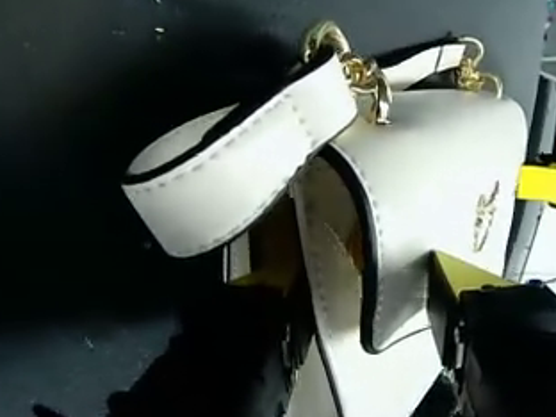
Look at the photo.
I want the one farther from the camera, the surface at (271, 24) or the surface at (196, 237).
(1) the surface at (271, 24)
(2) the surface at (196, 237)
(1)
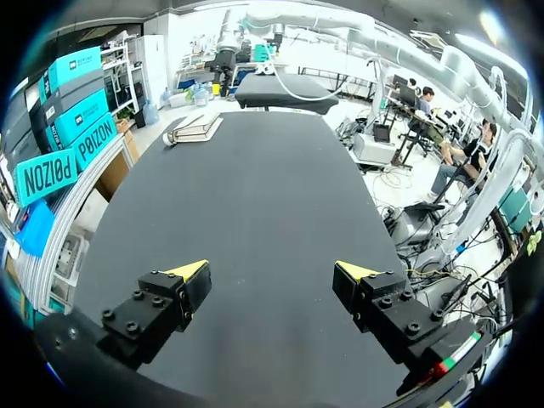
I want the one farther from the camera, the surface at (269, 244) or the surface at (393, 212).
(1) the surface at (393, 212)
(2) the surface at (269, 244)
(1)
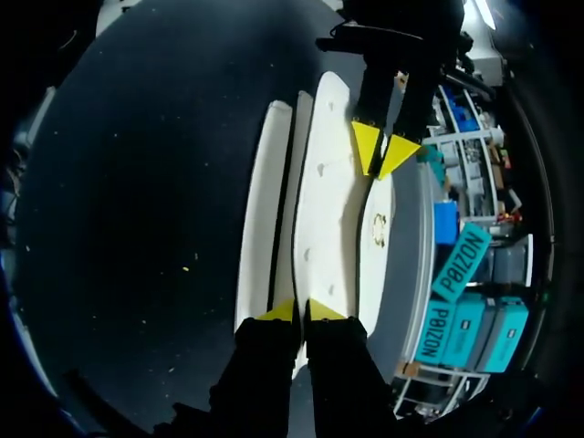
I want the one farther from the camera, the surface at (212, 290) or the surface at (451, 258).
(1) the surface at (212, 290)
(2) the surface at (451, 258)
(2)
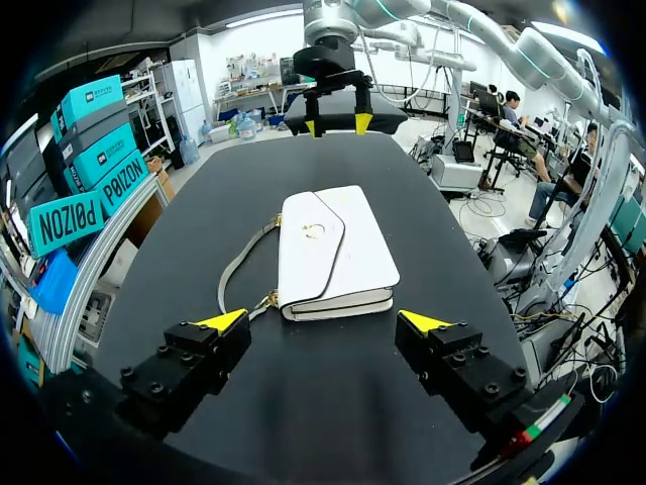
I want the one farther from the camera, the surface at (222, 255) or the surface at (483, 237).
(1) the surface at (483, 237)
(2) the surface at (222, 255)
(1)
